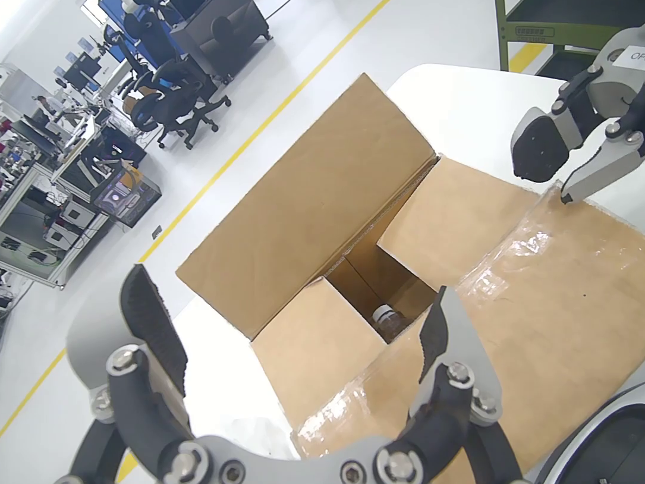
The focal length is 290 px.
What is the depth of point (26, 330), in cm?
324.8
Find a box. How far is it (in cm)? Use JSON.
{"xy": [359, 220], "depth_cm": 32.8}
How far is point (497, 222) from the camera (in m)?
0.256
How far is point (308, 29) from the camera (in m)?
2.660
